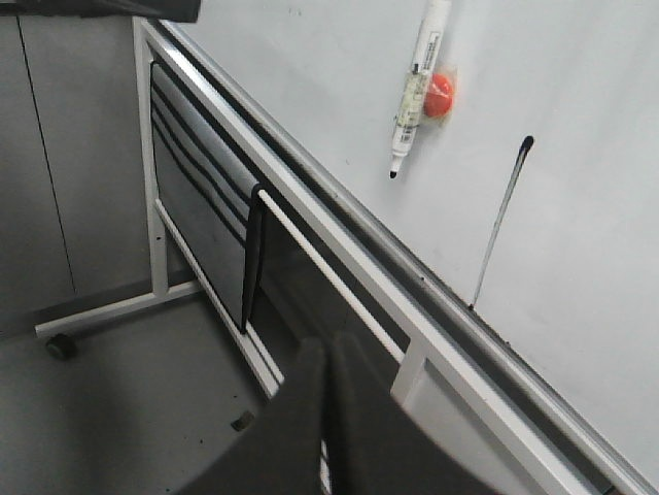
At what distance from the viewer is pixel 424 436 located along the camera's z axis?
0.242 feet

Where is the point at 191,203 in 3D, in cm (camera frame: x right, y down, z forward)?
(-23.7, -5.5, 84.0)

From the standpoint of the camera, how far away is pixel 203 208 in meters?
0.798

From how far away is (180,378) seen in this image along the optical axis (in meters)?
1.171

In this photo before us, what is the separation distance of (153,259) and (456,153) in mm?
980

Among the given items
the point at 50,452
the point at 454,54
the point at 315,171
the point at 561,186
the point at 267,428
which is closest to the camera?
the point at 267,428

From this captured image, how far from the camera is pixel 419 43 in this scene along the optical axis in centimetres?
33.6

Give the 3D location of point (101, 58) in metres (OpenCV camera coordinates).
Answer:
(-0.396, -0.304, 0.868)

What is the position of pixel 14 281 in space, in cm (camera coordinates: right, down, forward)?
(-66.2, 9.2, 105.7)

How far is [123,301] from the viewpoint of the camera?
1.226 metres

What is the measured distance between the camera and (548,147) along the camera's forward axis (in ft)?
0.934

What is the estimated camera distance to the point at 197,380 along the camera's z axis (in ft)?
3.851

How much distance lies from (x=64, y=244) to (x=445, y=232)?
942 millimetres

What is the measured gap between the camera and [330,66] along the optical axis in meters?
0.439

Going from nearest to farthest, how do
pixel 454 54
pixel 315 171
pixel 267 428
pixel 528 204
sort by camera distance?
pixel 267 428, pixel 528 204, pixel 454 54, pixel 315 171

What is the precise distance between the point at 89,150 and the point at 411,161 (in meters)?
0.782

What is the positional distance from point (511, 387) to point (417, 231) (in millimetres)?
131

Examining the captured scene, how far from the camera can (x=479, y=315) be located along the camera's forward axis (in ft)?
1.189

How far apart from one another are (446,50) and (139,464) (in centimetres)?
99.8

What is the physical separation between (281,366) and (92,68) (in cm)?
59.9

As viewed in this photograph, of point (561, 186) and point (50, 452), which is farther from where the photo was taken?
point (50, 452)

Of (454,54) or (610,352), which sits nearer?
(610,352)

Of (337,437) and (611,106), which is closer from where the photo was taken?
(337,437)
